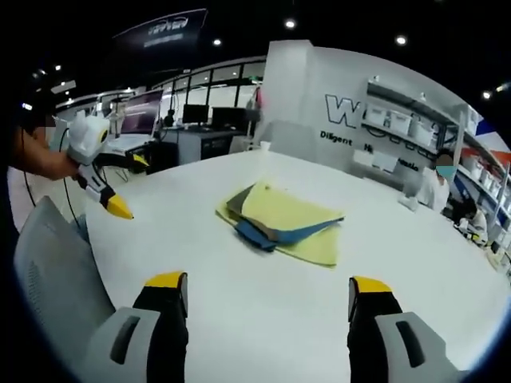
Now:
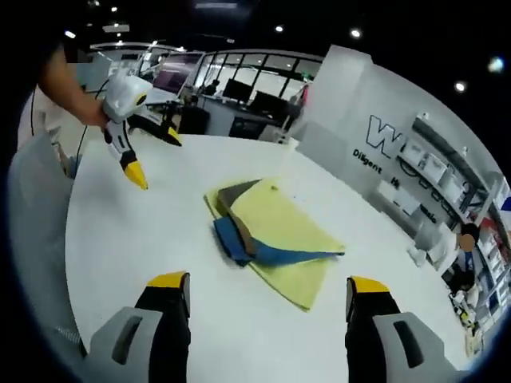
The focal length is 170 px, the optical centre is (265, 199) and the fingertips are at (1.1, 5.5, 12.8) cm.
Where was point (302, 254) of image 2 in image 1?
[312, 228]
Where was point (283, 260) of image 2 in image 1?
[300, 237]
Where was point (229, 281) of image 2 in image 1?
[263, 265]
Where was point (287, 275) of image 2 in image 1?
[307, 246]
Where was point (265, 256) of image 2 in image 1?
[285, 238]
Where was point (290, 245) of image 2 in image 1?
[300, 224]
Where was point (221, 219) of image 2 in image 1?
[239, 224]
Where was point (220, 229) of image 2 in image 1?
[243, 231]
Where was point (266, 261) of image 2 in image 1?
[287, 242]
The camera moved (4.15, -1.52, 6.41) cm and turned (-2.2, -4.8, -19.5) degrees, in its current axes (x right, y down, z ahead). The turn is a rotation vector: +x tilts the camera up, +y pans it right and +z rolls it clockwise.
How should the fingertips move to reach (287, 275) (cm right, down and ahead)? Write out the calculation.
Same point in image 1: (307, 246)
Lens distortion: too large to triangulate
Depth by eye ≈ 26.7 cm
Right of the camera ≈ 3.9 cm
Down from the camera ≈ 13.0 cm
From the fingertips = (right, down, depth) − fingertips = (3.9, 13.0, 26.7) − (1.1, 5.5, 12.8) = (2.8, 7.5, 13.9) cm
Between the fingers? no
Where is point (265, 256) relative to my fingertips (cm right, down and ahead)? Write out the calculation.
Same point in image 1: (285, 238)
Lens distortion: small
With the camera's turn undone = (285, 238) rotated by (2.2, 4.8, 19.5) degrees = (286, 238)
Disparity in x = 286 − 265 = 21 px
Pixels from centre = 286 − 265 = 21 px
Depth = (focal length × move right − pixels from centre × move ahead) ÷ disparity = (170 × 4.15 − 21 × 6.41) ÷ 21 = (705.5 − 134.61) ÷ 21 = 570.89 ÷ 21 = 27.2 cm
Right of the camera ≈ 0.1 cm
Down from the camera ≈ 9.6 cm
From the fingertips = (right, down, depth) − fingertips = (0.1, 9.6, 27.2) − (1.1, 5.5, 12.8) = (-1.0, 4.1, 14.4) cm
Between the fingers? no
